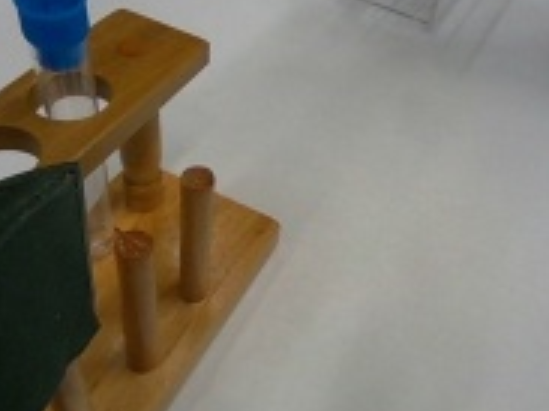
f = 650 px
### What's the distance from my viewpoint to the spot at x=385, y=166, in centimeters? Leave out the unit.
30.3

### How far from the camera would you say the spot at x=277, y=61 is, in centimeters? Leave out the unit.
35.2

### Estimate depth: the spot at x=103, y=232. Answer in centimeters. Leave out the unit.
23.6

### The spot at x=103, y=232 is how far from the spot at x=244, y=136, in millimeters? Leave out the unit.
96

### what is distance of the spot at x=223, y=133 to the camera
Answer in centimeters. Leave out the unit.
30.9

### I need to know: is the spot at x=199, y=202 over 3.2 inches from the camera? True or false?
True.

